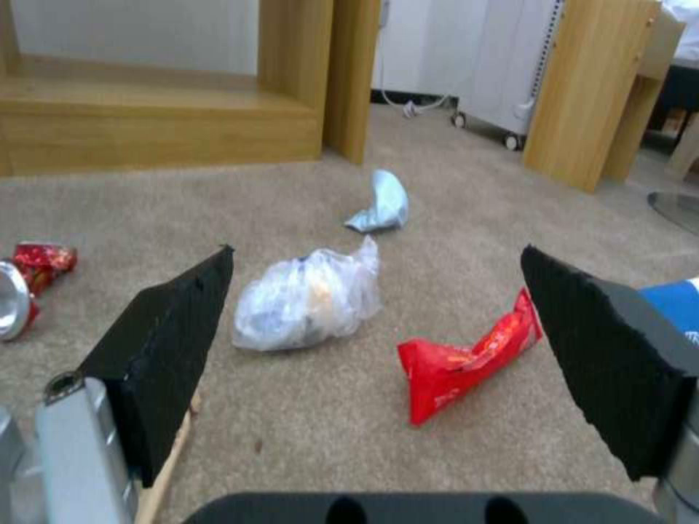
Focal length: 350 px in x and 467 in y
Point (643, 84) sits 119.3 cm from the camera.
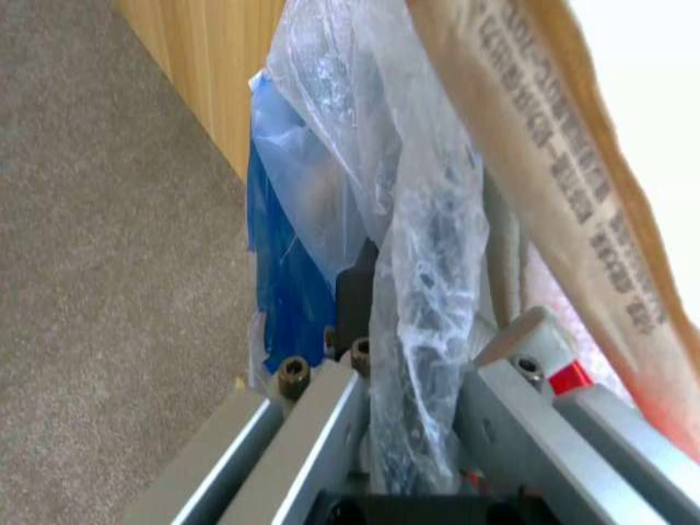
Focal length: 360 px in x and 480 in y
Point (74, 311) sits 40.2 cm from the camera.
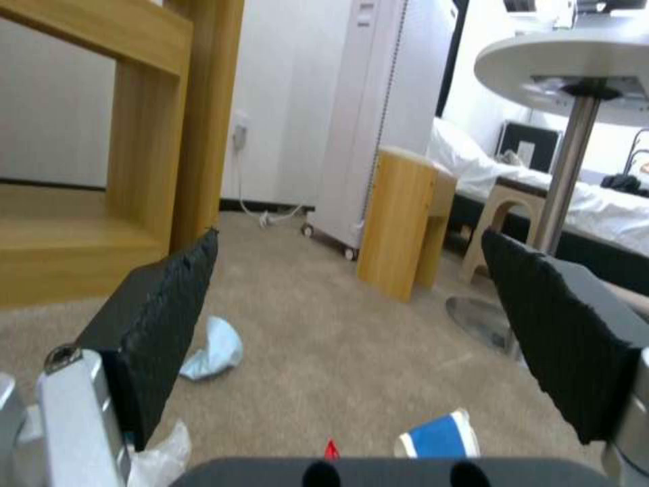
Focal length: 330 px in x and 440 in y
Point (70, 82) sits 107.4 cm from the camera.
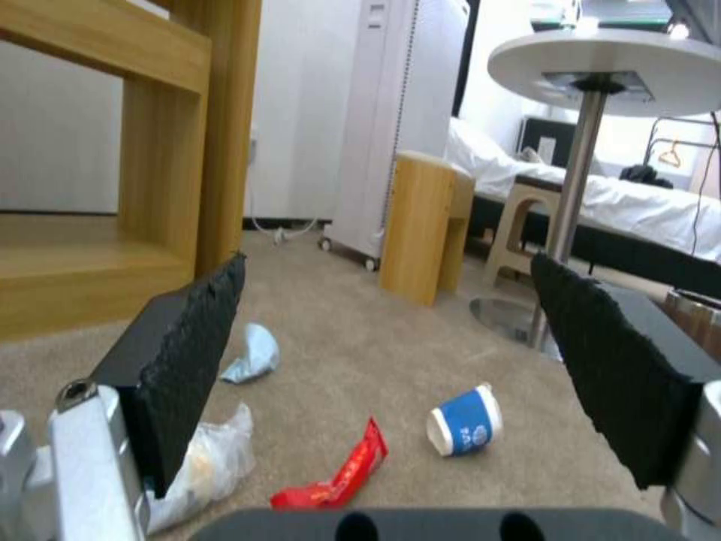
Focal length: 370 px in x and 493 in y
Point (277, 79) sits 178.2 cm from the camera.
